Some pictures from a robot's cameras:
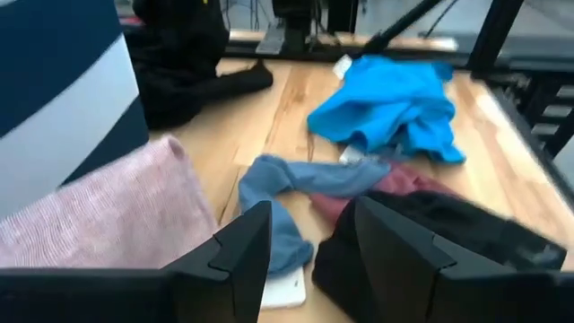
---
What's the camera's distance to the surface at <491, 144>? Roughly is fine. 41 cm.
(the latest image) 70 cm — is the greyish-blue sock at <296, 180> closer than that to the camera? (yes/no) Yes.
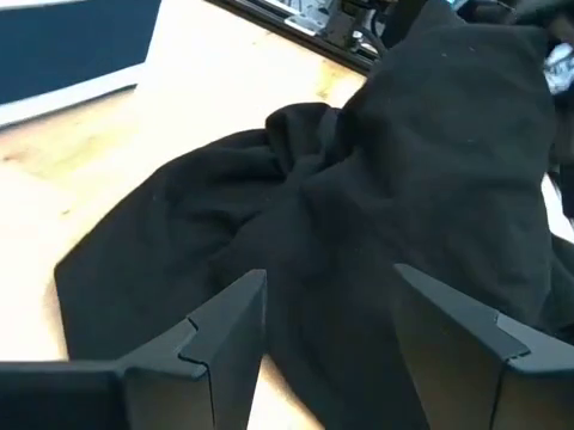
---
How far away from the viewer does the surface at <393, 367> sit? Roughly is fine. 19 cm.
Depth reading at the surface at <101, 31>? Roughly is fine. 28 cm.
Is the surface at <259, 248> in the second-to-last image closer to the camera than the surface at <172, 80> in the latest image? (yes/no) Yes.
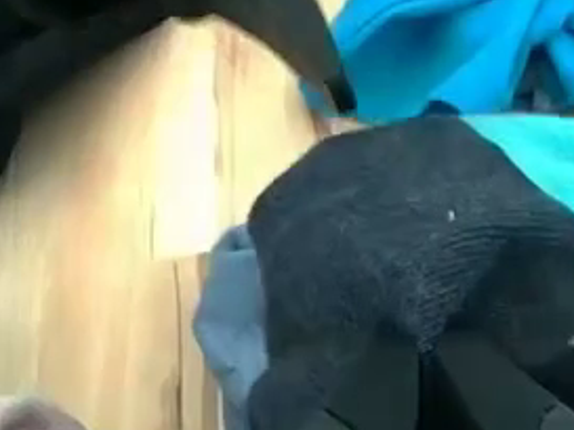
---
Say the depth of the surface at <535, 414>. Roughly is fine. 7 cm.
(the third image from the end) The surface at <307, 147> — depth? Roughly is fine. 41 cm.
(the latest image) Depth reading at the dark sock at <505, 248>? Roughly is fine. 11 cm.
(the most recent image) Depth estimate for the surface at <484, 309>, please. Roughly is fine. 10 cm.
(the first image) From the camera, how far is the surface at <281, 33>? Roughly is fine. 67 cm.
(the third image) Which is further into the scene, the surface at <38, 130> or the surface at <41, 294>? The surface at <38, 130>.
